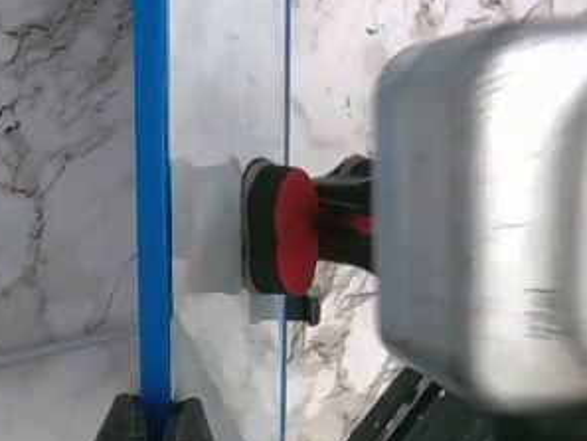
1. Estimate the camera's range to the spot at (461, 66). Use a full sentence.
From where the picture was taken, the spot at (461, 66) is about 3.1 in away.
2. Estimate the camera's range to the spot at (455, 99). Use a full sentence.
From where the picture was taken, the spot at (455, 99) is about 3.1 in away.
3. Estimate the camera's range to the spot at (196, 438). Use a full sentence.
From where the picture was taken, the spot at (196, 438) is about 4.6 in away.
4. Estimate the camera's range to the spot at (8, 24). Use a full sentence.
From where the picture was taken, the spot at (8, 24) is about 10.9 in away.
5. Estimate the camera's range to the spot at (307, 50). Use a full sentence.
From where the picture was taken, the spot at (307, 50) is about 14.8 in away.
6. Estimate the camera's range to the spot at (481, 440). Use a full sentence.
From where the picture was taken, the spot at (481, 440) is about 18.9 in away.
